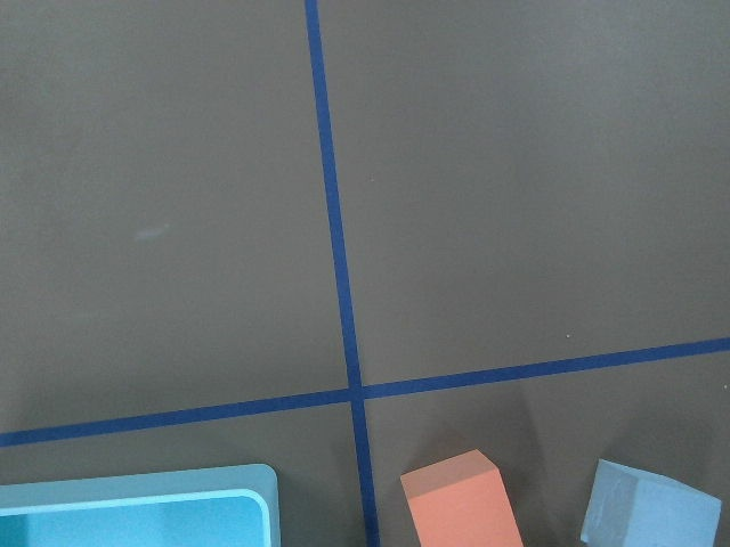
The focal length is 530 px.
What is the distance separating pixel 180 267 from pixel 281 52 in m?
0.193

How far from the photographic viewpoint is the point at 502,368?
41.6cm

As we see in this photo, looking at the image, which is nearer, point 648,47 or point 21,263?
point 21,263

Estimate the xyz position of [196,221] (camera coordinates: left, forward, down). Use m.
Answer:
(0.132, 0.416, -0.043)

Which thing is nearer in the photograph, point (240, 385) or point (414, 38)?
point (240, 385)

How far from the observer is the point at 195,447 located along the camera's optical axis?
1.305ft

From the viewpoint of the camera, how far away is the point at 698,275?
17.19 inches

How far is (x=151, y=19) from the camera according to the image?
43.1 cm

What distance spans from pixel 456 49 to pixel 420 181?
0.389ft

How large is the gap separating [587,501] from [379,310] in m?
0.220

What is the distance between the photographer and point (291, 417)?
404 millimetres

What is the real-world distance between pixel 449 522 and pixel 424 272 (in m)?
0.181

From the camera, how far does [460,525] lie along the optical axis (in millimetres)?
348

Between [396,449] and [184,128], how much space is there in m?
0.304

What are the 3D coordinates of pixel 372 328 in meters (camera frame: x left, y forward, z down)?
(-0.006, 0.416, 0.042)

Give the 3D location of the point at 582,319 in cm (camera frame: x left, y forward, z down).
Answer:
(-17.5, 42.6, 3.5)

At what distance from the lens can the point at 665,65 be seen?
1.490 ft

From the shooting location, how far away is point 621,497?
0.369 m

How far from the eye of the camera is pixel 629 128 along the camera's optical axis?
446 millimetres

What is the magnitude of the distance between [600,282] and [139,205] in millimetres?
373

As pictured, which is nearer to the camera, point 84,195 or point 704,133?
point 84,195
